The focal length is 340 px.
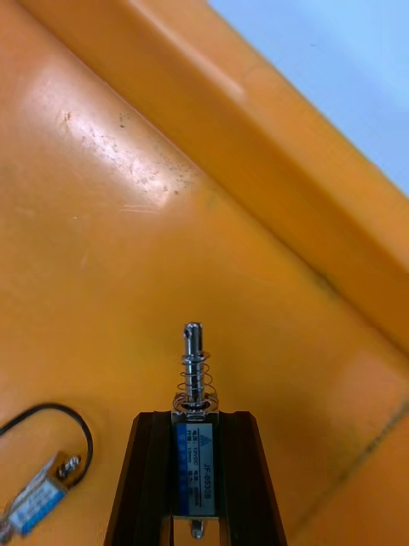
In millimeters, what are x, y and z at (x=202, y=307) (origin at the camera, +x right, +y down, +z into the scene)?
(3, 20, 156)

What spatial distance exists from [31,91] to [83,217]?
0.195 ft

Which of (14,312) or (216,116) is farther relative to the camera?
(14,312)

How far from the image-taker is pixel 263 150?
0.339 feet

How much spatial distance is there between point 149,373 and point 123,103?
12.3 centimetres

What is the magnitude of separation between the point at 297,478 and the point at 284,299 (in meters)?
0.089

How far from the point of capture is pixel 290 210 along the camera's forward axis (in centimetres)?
12.4

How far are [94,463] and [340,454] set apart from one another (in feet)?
0.393

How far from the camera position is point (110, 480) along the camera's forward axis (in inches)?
6.16

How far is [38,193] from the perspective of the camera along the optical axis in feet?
0.486

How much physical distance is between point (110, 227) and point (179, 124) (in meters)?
0.054

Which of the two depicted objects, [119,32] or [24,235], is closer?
[119,32]

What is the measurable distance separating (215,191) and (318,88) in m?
0.072

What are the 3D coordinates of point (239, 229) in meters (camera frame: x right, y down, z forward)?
(0.020, -0.017, 0.156)

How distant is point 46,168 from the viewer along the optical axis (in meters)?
0.148

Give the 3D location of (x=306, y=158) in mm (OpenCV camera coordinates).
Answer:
(32, -31, 96)

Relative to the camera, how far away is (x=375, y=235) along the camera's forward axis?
100mm

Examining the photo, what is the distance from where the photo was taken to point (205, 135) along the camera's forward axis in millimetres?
122

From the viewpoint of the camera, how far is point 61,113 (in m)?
0.147

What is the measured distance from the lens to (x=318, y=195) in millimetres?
103

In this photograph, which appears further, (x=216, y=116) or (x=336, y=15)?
(x=336, y=15)
